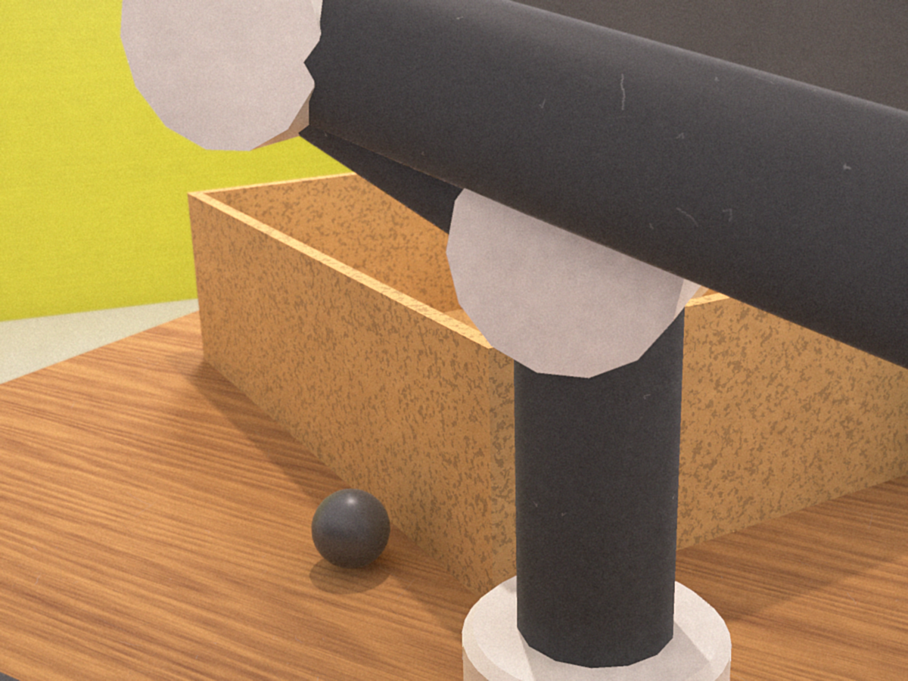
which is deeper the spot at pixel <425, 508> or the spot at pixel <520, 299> the spot at pixel <425, 508>
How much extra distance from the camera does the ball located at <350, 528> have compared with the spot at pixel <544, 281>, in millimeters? roughly 172 millimeters
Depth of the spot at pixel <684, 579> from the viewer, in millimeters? roughly 527 millimeters
